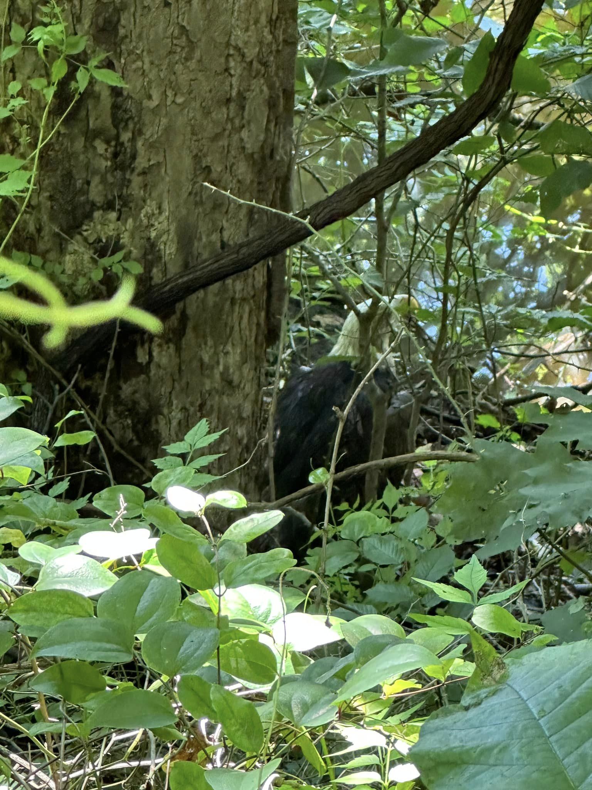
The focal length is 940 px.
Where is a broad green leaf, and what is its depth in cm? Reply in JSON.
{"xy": [387, 668], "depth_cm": 117.2}
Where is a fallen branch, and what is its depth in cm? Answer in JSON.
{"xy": [368, 467], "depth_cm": 210.4}
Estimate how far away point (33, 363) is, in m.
2.574
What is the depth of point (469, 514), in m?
1.816
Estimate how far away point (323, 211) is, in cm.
245.2
